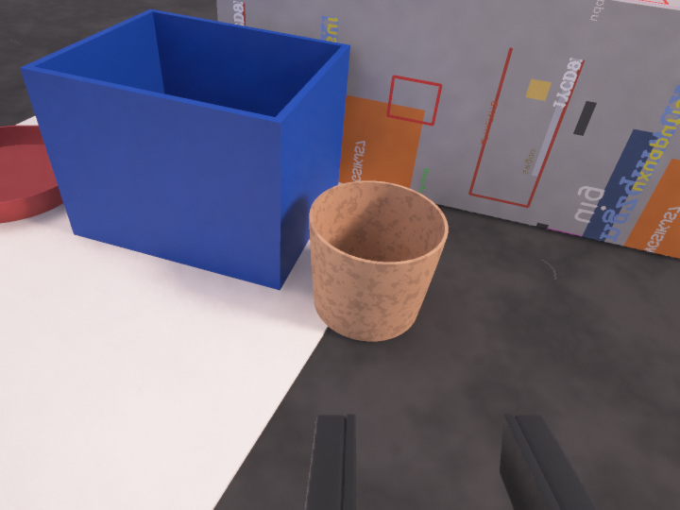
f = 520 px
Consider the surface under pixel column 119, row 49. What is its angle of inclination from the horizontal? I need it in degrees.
90
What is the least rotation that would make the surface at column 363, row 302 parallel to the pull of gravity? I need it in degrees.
5
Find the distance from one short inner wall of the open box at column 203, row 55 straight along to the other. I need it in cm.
9.1
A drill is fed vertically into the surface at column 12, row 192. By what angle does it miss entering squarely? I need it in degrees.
0
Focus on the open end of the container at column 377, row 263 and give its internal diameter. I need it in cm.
4.7
